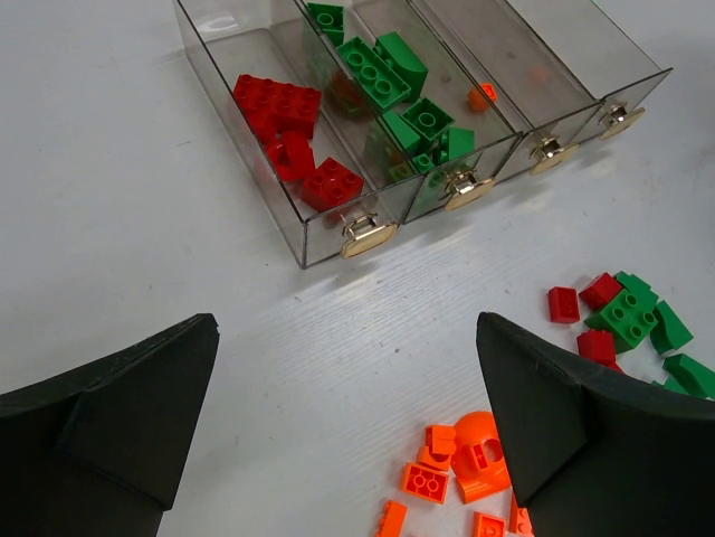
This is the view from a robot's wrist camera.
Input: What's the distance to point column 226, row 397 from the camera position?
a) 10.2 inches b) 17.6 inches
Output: a
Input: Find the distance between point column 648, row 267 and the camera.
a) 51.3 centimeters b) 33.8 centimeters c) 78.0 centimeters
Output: b
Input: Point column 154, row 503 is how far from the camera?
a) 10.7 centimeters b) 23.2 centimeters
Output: a
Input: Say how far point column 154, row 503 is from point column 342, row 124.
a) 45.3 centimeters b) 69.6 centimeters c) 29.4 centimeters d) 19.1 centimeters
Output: c
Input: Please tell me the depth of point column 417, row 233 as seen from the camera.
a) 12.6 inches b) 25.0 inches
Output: a
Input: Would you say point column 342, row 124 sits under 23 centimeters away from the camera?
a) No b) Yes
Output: a
